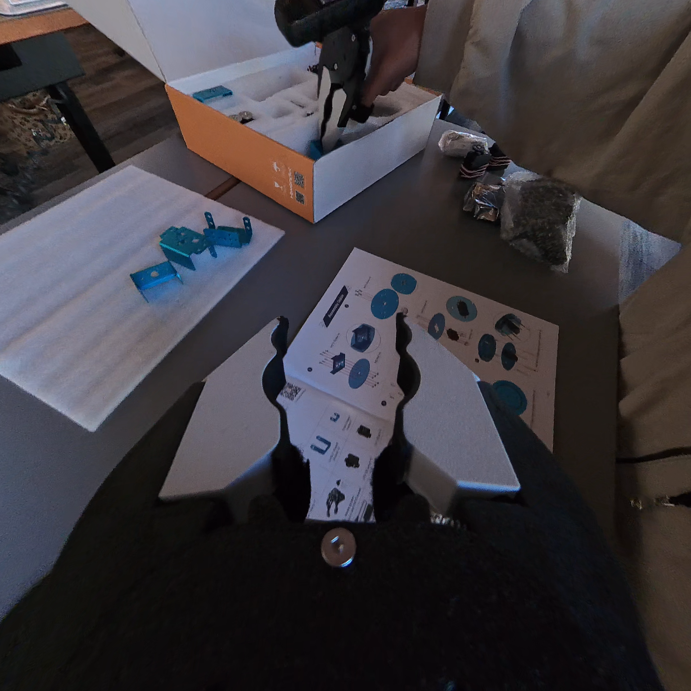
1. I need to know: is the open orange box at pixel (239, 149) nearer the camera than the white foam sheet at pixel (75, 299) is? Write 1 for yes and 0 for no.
0
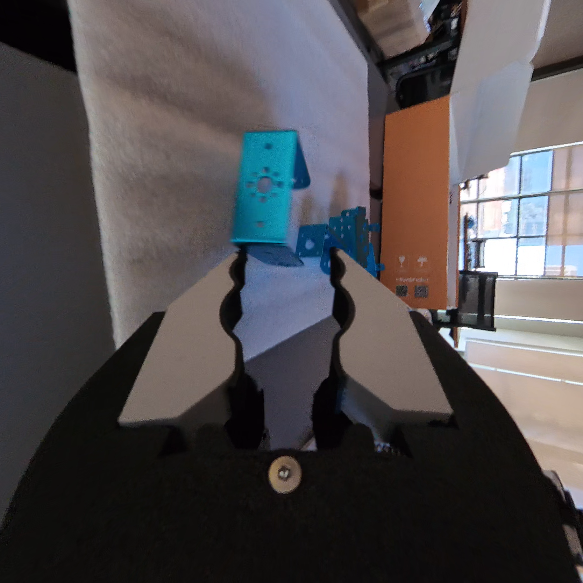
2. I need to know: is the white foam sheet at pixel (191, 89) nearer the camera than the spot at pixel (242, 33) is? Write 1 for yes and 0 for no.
1
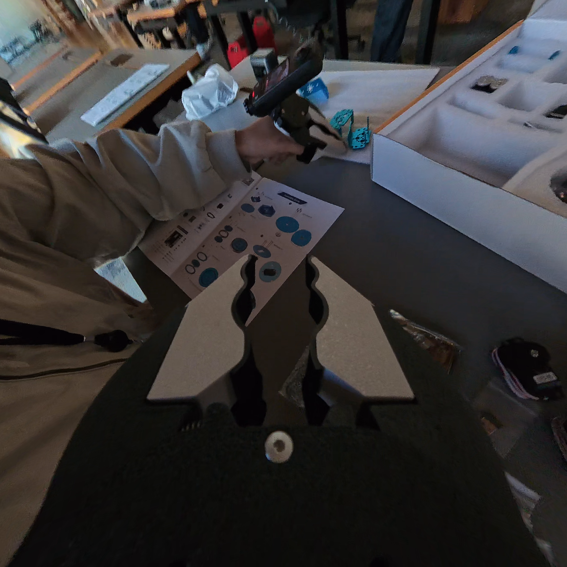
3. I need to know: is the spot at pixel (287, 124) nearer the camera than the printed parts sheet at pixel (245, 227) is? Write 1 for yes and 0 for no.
1
